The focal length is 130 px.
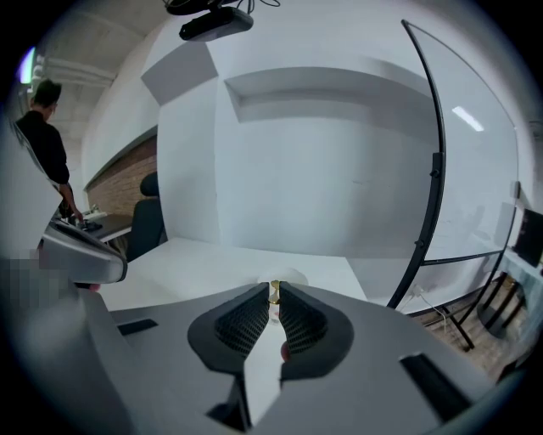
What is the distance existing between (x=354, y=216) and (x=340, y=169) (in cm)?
22.5

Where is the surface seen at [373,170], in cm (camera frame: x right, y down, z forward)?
(45.2, -21.1, 47.3)

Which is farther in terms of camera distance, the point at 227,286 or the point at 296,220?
the point at 296,220

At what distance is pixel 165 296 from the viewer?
0.809 ft

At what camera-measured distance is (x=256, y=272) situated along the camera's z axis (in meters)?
0.373

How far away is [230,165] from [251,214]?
0.857 ft

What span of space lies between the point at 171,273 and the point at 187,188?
0.349m

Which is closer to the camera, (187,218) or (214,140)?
(214,140)

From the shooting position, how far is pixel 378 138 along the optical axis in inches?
16.86

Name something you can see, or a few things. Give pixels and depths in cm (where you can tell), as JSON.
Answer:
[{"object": "curved black pole", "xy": [434, 170]}, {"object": "black chair", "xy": [146, 223]}, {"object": "gold handle", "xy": [275, 295]}, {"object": "cup", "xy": [287, 277], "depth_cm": 26.1}]

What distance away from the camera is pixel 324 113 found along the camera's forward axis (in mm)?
456

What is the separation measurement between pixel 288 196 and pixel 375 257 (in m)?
0.569

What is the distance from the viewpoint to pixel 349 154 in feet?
1.579

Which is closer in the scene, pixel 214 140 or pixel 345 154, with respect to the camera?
pixel 214 140

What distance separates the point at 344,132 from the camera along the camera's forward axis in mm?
462

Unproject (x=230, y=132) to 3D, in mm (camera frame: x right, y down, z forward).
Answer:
(-190, -376, 492)

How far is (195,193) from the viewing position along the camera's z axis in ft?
1.591

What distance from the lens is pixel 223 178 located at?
1.626 feet
